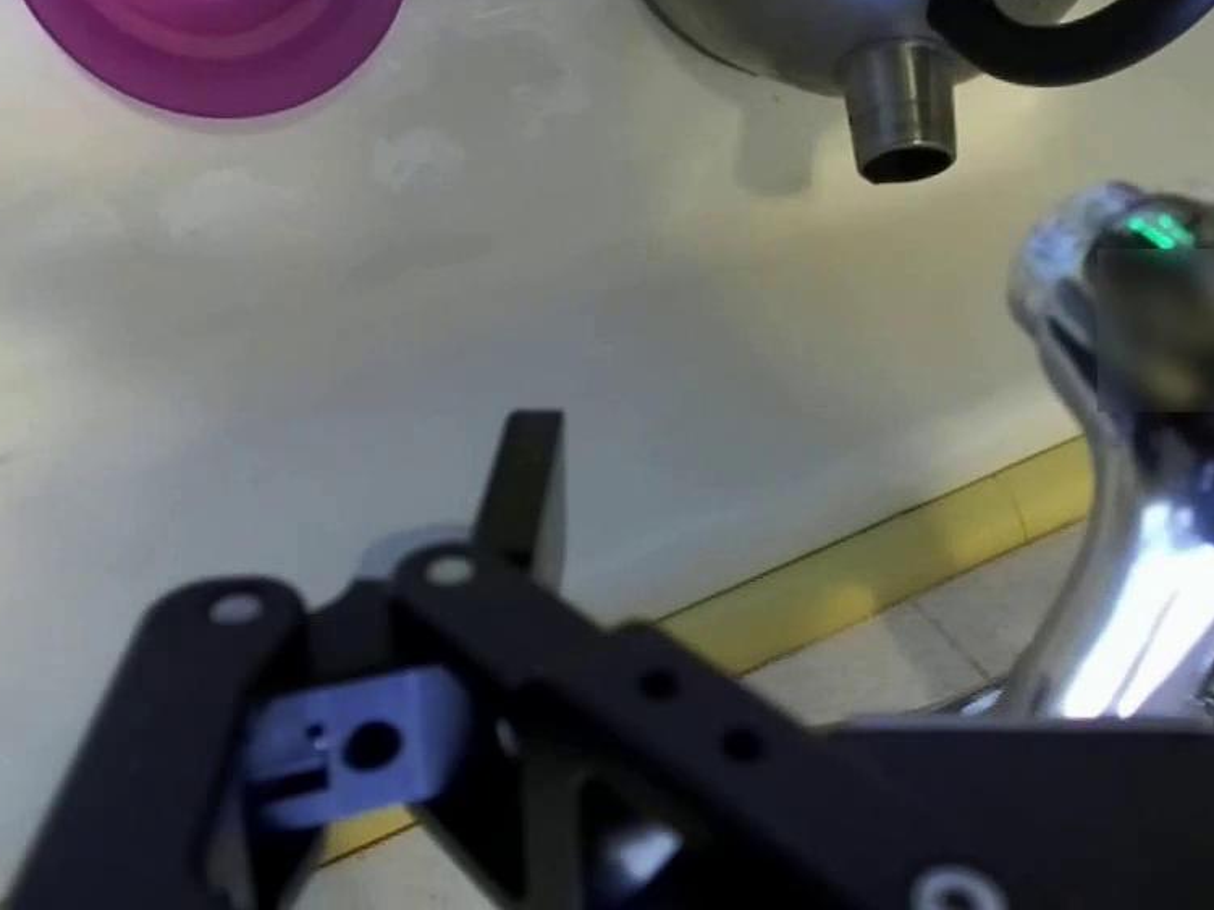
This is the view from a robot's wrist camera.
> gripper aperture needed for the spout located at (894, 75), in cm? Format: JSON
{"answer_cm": 3.5}
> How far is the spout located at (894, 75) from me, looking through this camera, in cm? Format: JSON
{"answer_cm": 39.8}
